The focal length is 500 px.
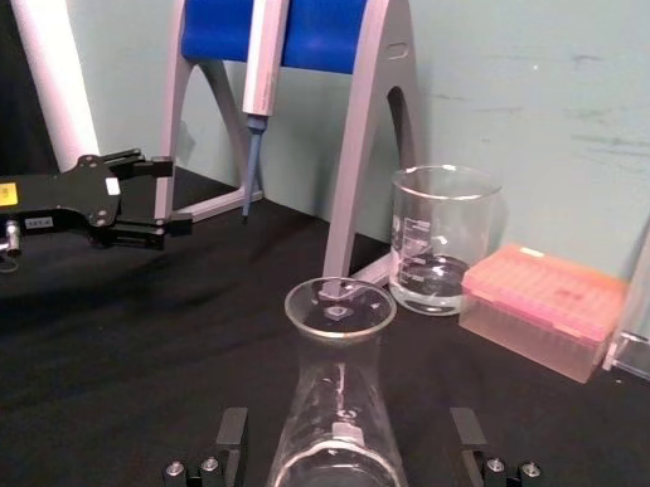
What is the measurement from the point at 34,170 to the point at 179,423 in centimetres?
88.8

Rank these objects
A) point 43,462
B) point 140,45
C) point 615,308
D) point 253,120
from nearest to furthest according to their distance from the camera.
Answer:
point 43,462 → point 615,308 → point 253,120 → point 140,45

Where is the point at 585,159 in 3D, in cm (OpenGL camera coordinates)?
(21.5, 7.0, -41.0)

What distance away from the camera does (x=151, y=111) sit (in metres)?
0.879

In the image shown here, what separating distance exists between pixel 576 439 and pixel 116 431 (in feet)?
1.006

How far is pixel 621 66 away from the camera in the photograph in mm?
372

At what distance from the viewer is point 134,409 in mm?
344

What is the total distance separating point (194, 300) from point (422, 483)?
27.5cm

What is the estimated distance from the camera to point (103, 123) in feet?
3.392

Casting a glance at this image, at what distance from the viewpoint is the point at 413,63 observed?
42.7 cm

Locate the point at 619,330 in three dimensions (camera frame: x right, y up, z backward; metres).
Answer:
(0.220, -0.065, -0.366)

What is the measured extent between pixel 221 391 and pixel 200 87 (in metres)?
0.540

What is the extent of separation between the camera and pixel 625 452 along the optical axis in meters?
0.309

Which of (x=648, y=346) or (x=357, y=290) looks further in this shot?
(x=648, y=346)

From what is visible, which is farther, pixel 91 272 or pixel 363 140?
pixel 91 272

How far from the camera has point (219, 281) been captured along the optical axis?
0.508m

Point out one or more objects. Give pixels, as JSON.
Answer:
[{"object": "flask", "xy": [339, 447]}]

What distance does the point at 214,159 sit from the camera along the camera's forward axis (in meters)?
0.792
